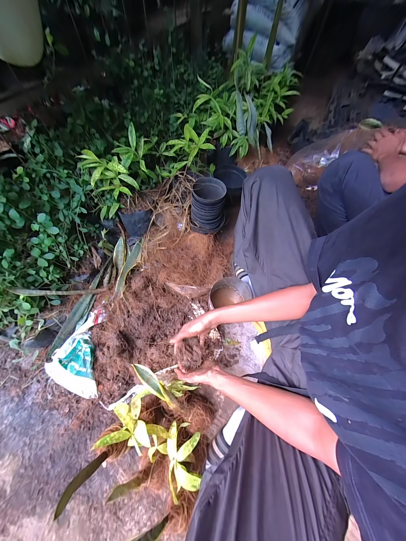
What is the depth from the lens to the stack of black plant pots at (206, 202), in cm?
74.4
